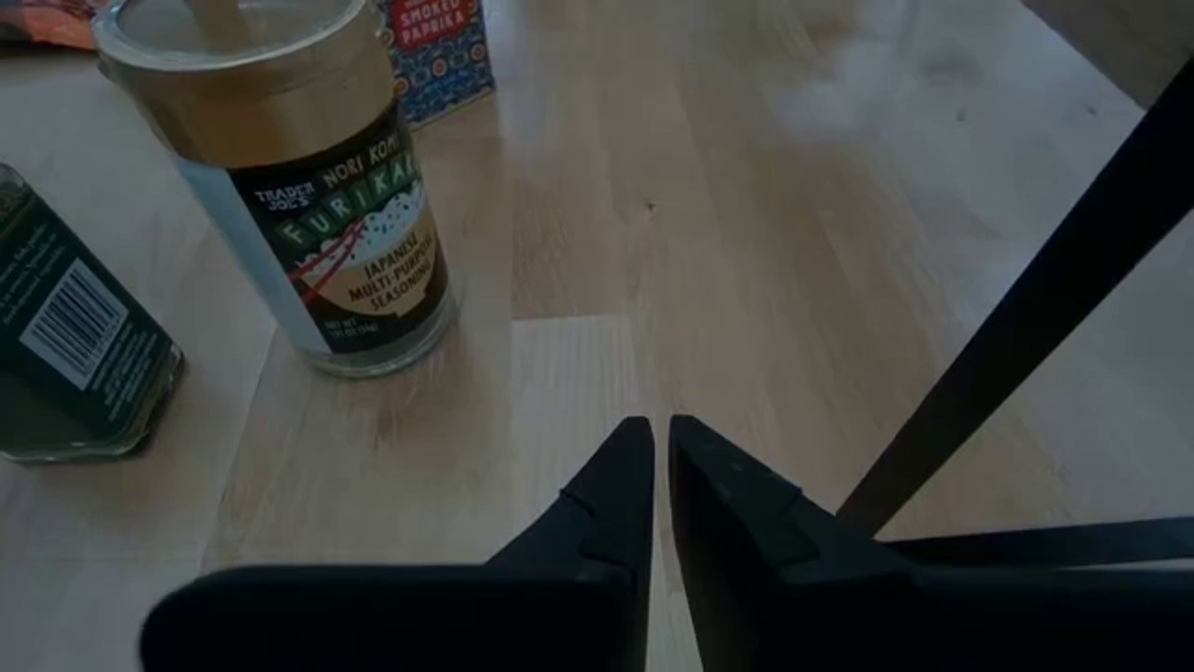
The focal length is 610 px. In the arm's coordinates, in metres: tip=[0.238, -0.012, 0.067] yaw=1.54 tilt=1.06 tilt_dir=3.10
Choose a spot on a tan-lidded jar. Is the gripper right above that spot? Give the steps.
Tan-lidded jar: pixel (254, 77)
Spot straight below the gripper: (633, 589)
Error right in the image ≈ -0.086 m
Error up in the image ≈ 0.070 m
Image right, in the arm's axes = (cos(yaw), sin(yaw)) = (cos(1.54), sin(1.54)) = (0.031, 1.000)
Image up, in the arm's axes = (-sin(yaw), cos(yaw)) = (-1.000, 0.031)
Move = error right · image right + error up · image up = -0.086 · (0.031, 1.000) + 0.070 · (-1.000, 0.031) = (-0.073, -0.084) m
New position = tip + move = (0.238, -0.012) + (-0.073, -0.084) = (0.165, -0.096) m
Distance to move = √((-0.073)² + (-0.084)²) = 0.111 m
Lined up (within 0.02 m)? 0.111 ≥ 0.02, so no
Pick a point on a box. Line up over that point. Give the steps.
Box: pixel (433, 27)
Spot straight below the gripper: (633, 589)
Error right in the image ≈ -0.089 m
Error up in the image ≈ 0.236 m
Image right, in the arm's axes = (cos(yaw), sin(yaw)) = (cos(1.54), sin(1.54)) = (0.031, 1.000)
Image up, in the arm's axes = (-sin(yaw), cos(yaw)) = (-1.000, 0.031)
Move = error right · image right + error up · image up = -0.089 · (0.031, 1.000) + 0.236 · (-1.000, 0.031) = (-0.239, -0.082) m
New position = tip + move = (0.238, -0.012) + (-0.239, -0.082) = (-0.001, -0.094) m
Distance to move = √((-0.239)² + (-0.082)²) = 0.253 m
Lined up already (within 0.02 m)? 0.253 ≥ 0.02, so no
